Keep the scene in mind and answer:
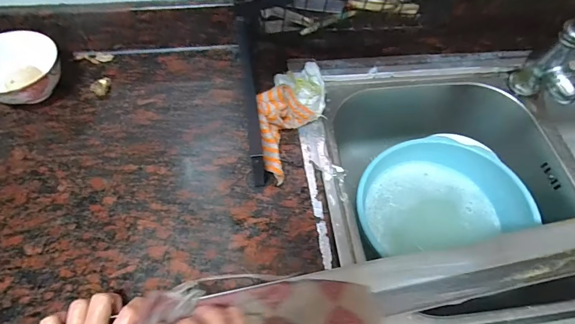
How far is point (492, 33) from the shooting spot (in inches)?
25.04

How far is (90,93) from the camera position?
0.544m

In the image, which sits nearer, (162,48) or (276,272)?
(276,272)

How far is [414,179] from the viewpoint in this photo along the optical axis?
0.643m

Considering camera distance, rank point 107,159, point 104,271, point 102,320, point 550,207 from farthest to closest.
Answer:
point 550,207
point 107,159
point 104,271
point 102,320

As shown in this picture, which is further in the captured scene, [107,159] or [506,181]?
[506,181]

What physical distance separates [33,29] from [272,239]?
0.508 metres

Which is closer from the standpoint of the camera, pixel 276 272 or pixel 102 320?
pixel 102 320

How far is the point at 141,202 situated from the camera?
45.2 centimetres

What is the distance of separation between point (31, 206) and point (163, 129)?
19.1 centimetres

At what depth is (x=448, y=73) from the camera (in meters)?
0.609

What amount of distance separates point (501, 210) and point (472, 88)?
0.226 m

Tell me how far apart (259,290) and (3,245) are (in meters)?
0.313

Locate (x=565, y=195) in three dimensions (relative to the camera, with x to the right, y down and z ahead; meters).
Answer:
(0.424, 0.051, 0.529)

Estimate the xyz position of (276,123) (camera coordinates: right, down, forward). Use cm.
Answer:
(-1.5, -5.3, 48.0)

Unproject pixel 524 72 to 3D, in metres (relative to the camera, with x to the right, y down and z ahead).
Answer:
(0.402, -0.151, 0.588)

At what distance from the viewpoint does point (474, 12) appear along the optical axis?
615 millimetres

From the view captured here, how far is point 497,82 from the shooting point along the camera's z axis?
2.027ft

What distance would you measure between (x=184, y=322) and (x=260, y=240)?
0.424ft

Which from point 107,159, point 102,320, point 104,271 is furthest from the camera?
point 107,159

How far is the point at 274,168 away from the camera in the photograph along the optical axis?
45.1 centimetres

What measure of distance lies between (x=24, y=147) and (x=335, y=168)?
0.437 metres

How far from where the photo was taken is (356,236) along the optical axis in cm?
45.1
